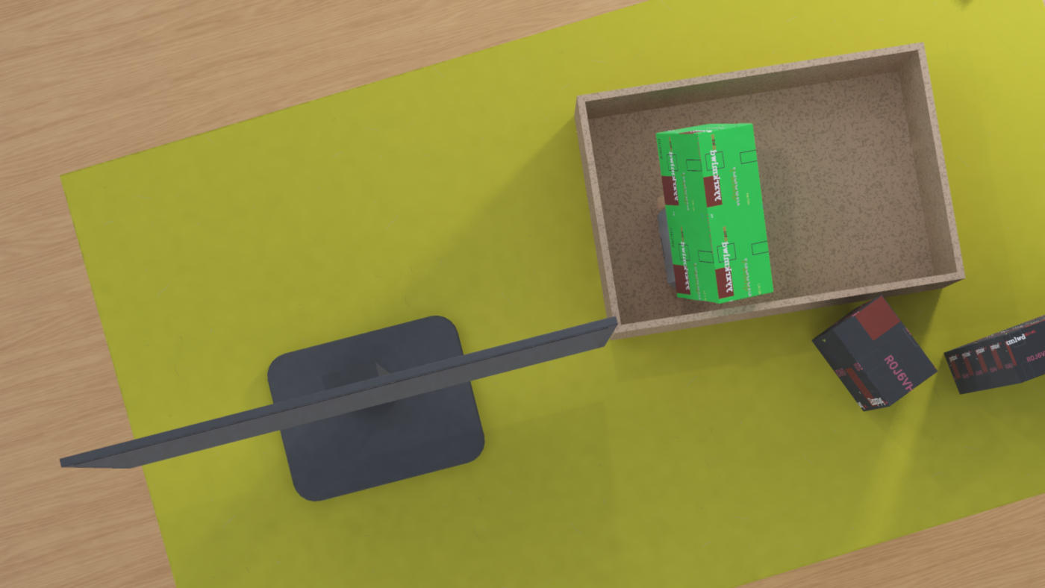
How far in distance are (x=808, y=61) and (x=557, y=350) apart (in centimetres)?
46.4

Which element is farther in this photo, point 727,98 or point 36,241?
point 36,241

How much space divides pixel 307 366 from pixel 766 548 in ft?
1.815

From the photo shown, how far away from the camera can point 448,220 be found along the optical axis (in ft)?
7.586

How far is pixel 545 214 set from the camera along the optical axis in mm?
2313

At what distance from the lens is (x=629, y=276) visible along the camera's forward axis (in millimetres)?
2303

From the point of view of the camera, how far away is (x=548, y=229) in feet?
7.582

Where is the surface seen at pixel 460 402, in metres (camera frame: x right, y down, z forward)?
(-0.069, 0.122, 2.284)

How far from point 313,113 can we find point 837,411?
2.240 ft

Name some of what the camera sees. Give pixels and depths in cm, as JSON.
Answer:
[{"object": "box", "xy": [874, 355], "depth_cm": 213.3}]

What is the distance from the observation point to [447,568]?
2.277m

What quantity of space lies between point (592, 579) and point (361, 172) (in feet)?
1.729

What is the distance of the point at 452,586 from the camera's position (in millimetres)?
2276

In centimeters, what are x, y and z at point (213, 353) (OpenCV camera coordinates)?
(-34.9, 6.7, 229.9)

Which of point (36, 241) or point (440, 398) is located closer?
point (440, 398)

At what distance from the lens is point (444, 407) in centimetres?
228.3

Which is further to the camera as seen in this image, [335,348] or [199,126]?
[199,126]

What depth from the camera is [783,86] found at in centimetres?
230.8
